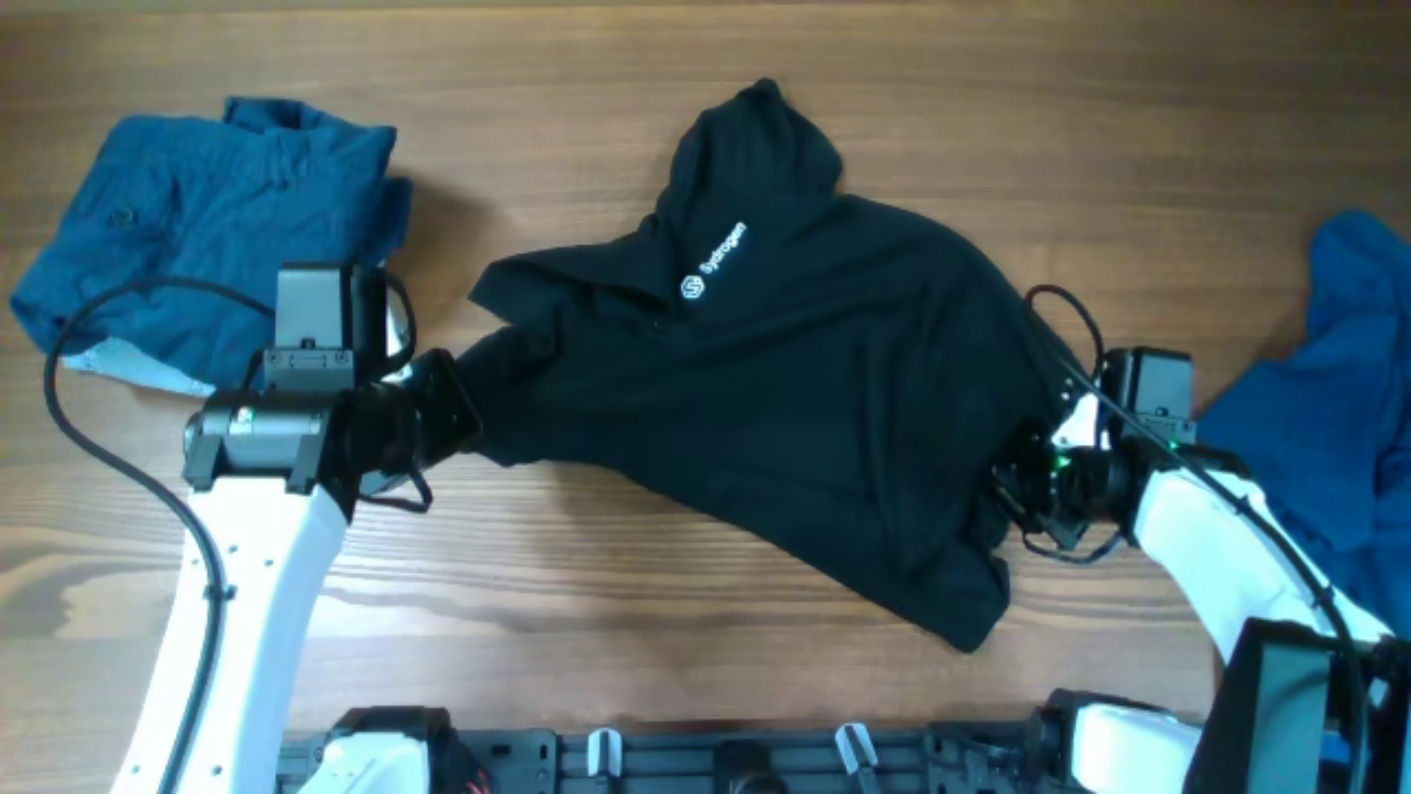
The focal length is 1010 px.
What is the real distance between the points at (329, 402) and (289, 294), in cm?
8.7
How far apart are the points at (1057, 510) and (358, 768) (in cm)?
53.3
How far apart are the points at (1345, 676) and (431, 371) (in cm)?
54.7
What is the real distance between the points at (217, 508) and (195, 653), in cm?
7.1
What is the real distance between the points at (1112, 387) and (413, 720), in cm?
55.1
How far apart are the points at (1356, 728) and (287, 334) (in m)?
0.58
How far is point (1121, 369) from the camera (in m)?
0.73
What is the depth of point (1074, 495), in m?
0.76
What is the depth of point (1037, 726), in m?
0.72
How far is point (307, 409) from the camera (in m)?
0.51
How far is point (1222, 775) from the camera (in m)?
0.46
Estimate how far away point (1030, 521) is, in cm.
83.0
